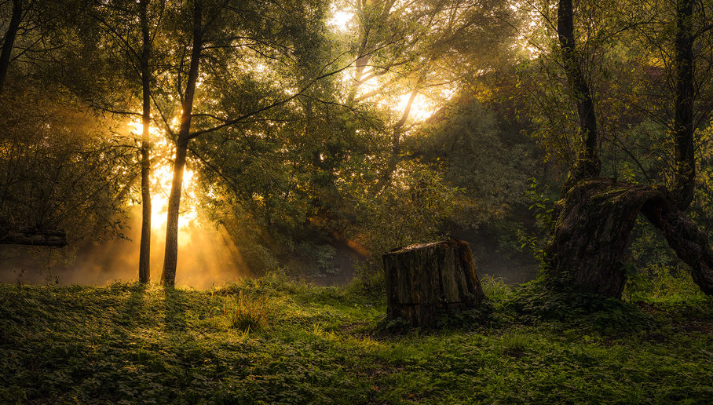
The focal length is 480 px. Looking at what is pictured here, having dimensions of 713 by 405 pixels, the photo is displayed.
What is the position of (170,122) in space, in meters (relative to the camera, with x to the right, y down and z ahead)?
(-5.96, -2.59, 15.91)

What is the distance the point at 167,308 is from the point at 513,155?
2036 cm

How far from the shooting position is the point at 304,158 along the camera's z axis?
1797 cm

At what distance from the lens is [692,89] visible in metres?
8.21

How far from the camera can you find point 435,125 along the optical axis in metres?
24.7

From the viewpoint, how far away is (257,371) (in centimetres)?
502

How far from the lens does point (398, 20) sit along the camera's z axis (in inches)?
846

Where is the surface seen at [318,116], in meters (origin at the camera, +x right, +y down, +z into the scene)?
(-1.09, -2.54, 14.09)

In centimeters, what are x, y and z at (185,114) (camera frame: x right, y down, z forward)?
(-452, -237, 1310)

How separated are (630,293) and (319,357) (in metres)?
5.19

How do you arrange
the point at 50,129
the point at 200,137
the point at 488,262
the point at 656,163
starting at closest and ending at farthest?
the point at 50,129 → the point at 200,137 → the point at 656,163 → the point at 488,262

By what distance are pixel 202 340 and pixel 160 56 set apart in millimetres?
9789

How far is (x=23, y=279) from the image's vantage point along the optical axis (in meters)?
22.6

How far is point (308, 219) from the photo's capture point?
24466 millimetres

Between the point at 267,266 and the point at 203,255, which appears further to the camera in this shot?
the point at 203,255

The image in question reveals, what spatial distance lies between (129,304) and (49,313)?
172 centimetres

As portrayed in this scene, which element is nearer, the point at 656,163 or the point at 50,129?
the point at 50,129

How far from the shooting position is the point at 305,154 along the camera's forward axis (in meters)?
17.7

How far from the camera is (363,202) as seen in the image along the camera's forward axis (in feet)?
45.6

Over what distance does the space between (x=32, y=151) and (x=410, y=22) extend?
15.3 meters

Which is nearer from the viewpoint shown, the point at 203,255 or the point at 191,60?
the point at 191,60

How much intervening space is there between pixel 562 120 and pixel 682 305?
376cm

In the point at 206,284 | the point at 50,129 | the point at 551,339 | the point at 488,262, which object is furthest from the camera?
the point at 488,262
